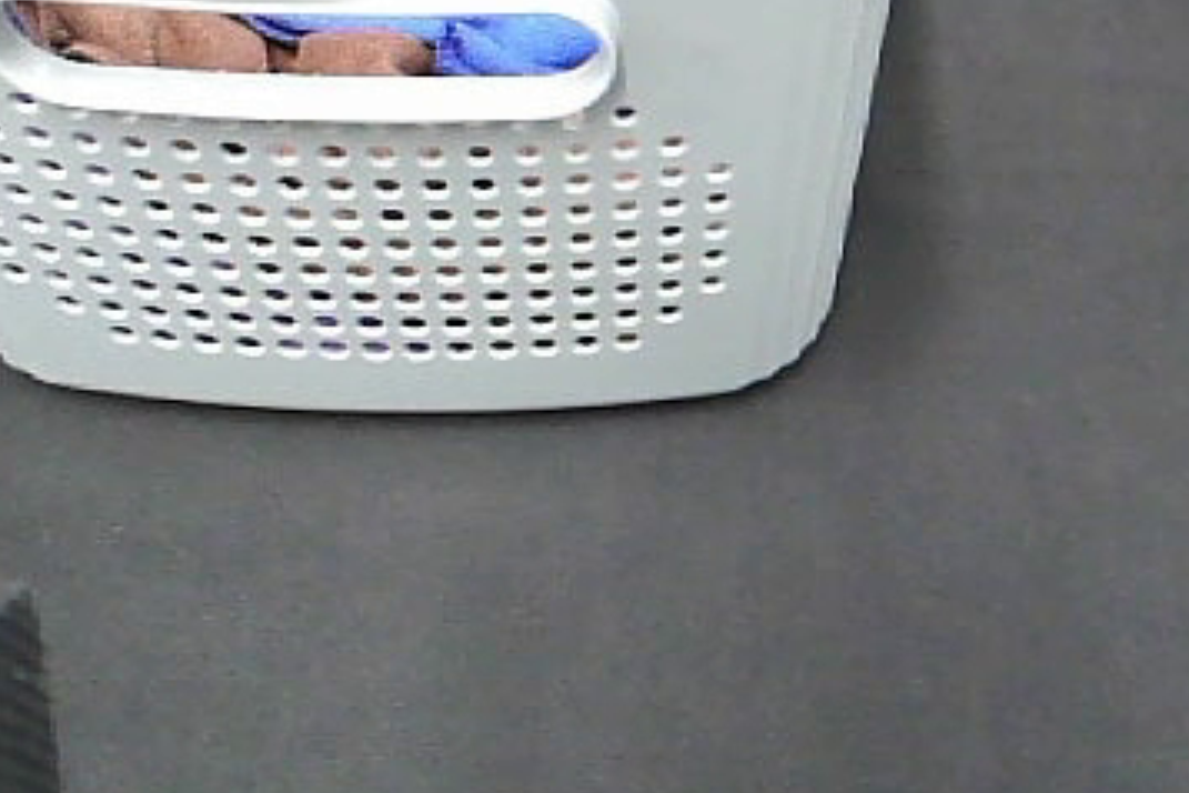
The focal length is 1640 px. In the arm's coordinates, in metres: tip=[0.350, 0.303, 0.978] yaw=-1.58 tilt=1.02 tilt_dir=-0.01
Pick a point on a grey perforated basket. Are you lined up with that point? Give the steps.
Grey perforated basket: pixel (414, 201)
Spot straight below the gripper: below the image
Error right in the image: about -0.059 m
Error up in the image: about 0.177 m
Image right, in the arm's axes = (cos(yaw), sin(yaw)) = (cos(-1.58), sin(-1.58)) = (-0.009, -1.000)
Image up, in the arm's axes = (-sin(yaw), cos(yaw)) = (1.000, -0.009)
Move = error right * image right + error up * image up = -0.059 * (-0.009, -1.000) + 0.177 * (1.000, -0.009) = (0.178, 0.057) m
Goal = tip + move = (0.350, 0.303) + (0.178, 0.057) = (0.528, 0.360) m
Length of the move = sqrt(0.178^2 + 0.057^2) = 0.187 m
Lined up (within 0.02 m)? 0.187 >= 0.02, so no
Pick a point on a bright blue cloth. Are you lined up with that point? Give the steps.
Bright blue cloth: pixel (517, 48)
Spot straight below the gripper: below the image
Error right in the image: about -0.043 m
Error up in the image: about 0.256 m
Image right, in the arm's axes = (cos(yaw), sin(yaw)) = (cos(-1.58), sin(-1.58)) = (-0.009, -1.000)
Image up, in the arm's axes = (-sin(yaw), cos(yaw)) = (1.000, -0.009)
Move = error right * image right + error up * image up = -0.043 * (-0.009, -1.000) + 0.256 * (1.000, -0.009) = (0.256, 0.041) m
Goal = tip + move = (0.350, 0.303) + (0.256, 0.041) = (0.606, 0.344) m
Length of the move = sqrt(0.256^2 + 0.041^2) = 0.259 m
Lined up (within 0.02 m)? 0.259 >= 0.02, so no
